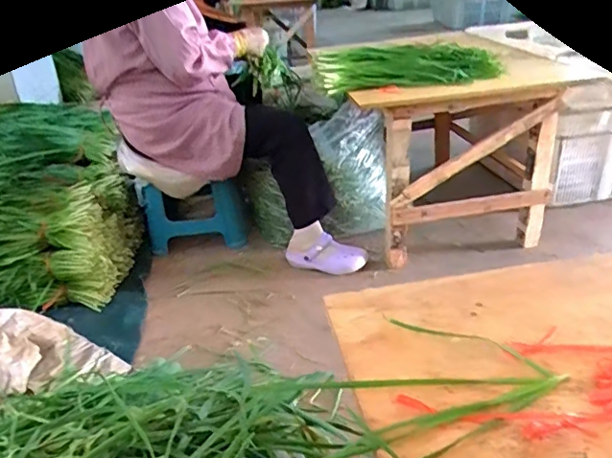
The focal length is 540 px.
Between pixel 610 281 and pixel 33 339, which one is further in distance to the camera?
pixel 33 339

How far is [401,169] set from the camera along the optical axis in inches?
52.95

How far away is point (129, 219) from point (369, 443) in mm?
1267

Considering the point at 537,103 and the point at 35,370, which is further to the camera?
the point at 537,103

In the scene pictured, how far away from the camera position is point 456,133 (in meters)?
2.074

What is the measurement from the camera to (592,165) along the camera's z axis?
5.555 ft

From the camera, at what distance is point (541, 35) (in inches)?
82.10

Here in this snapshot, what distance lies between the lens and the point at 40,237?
124.0cm

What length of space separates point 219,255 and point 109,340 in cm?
45.3

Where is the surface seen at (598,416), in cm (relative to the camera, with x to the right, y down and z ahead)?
(20.6, 13.2, 38.3)

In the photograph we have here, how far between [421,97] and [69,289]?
970mm

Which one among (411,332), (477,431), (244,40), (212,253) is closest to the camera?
(477,431)

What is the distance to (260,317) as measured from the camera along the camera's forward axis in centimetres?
132.5

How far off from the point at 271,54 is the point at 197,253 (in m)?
0.637

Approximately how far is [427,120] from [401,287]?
168.9cm

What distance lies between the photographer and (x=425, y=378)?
1.405ft

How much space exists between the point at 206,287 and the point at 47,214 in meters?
0.434

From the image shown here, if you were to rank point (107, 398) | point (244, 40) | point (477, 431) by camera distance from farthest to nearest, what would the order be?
point (244, 40)
point (107, 398)
point (477, 431)

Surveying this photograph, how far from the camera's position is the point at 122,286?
157.4cm

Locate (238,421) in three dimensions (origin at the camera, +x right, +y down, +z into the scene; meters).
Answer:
(-0.065, 0.185, 0.523)

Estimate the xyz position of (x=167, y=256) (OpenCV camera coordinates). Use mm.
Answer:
(-419, 83, 1640)

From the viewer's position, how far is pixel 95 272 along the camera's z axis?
133.7 cm
